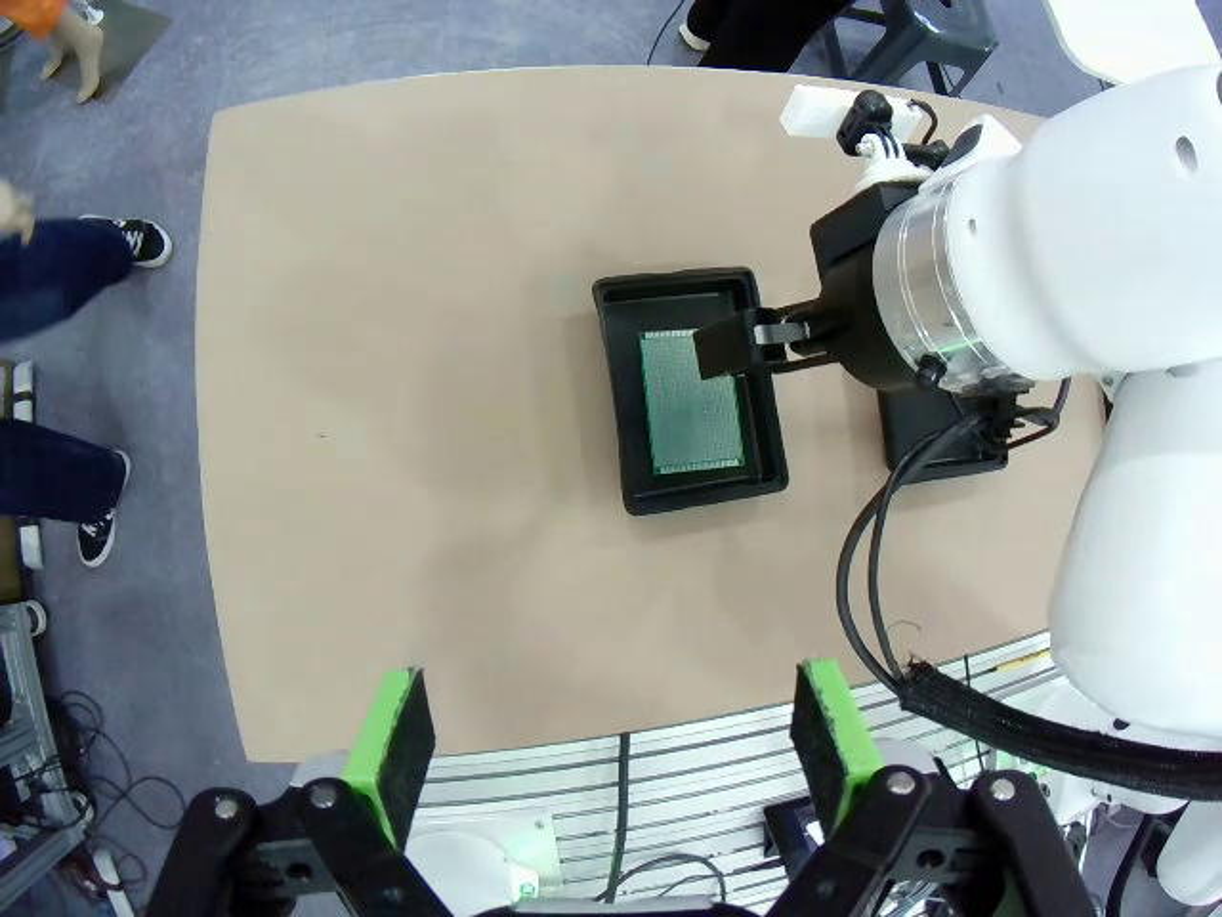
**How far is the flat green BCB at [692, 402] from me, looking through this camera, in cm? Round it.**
57 cm

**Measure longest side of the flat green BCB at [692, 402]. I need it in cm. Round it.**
12 cm

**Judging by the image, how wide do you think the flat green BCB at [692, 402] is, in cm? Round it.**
8 cm

